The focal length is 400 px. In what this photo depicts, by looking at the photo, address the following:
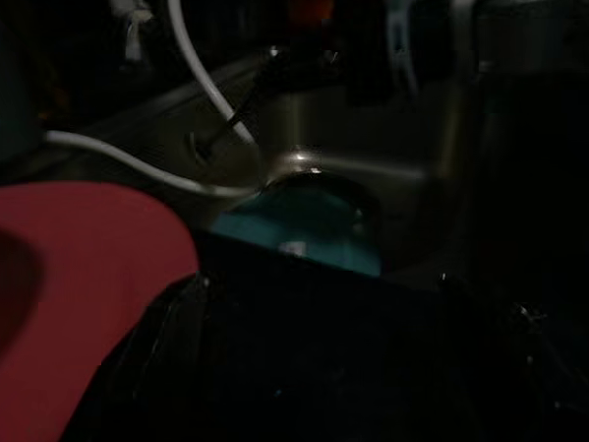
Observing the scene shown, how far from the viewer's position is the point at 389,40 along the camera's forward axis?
211mm

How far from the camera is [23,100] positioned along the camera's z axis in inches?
12.38

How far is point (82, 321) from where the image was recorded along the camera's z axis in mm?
155

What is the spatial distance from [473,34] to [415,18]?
3.0 cm

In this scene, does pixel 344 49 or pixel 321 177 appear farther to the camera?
pixel 321 177

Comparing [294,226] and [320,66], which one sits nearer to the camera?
[320,66]

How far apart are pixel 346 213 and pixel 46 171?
0.33m

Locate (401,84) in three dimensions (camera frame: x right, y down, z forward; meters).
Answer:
(0.060, -0.076, 0.223)

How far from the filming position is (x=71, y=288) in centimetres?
17.2

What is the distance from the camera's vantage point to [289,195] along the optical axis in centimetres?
53.5

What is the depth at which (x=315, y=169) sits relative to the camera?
671 millimetres

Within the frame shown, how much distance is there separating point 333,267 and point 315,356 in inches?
1.95

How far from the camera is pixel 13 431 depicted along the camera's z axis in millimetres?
120

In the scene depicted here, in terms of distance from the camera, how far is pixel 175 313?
86 mm

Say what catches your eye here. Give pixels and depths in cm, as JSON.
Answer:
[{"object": "red plate", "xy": [68, 291], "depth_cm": 17.0}]

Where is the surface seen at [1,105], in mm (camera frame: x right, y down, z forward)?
(-221, -87, 300)

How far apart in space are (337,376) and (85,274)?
4.70 inches
